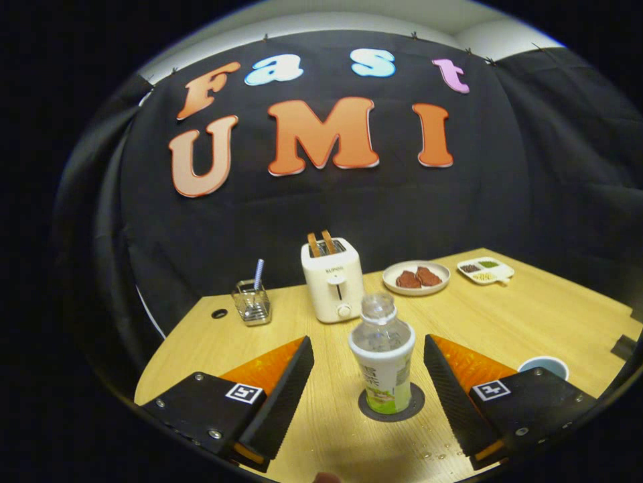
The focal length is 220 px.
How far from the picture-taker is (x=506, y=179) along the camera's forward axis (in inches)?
29.86

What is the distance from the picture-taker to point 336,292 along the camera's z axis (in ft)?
1.47

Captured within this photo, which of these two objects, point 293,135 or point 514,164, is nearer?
point 293,135

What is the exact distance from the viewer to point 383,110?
65.1 centimetres

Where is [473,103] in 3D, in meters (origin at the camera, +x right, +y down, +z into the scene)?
(0.686, -0.814, 0.674)

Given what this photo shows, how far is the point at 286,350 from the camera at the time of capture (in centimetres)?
12.5

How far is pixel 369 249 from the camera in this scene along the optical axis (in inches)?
29.40

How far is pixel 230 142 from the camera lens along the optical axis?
0.64m

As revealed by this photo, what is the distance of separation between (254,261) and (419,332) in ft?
1.88

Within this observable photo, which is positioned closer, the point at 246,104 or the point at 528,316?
the point at 528,316

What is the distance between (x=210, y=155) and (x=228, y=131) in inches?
4.38

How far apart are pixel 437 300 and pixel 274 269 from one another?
1.707 ft

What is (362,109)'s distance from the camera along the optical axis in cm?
63.9

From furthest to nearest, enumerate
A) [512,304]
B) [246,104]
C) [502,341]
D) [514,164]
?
[514,164], [246,104], [512,304], [502,341]

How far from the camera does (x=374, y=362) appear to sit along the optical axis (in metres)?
0.15

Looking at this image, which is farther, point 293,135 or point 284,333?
point 293,135

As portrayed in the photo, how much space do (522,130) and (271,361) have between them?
4.912 feet

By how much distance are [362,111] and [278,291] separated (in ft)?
2.50

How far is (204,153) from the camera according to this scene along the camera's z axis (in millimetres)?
646

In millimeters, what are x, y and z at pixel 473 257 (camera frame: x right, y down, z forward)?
(552, 66, 663)

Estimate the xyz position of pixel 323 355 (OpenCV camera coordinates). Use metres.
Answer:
(-0.008, 0.243, 0.362)

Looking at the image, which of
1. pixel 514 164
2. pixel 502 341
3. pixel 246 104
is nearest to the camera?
pixel 502 341

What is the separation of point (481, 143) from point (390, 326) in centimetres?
106.1
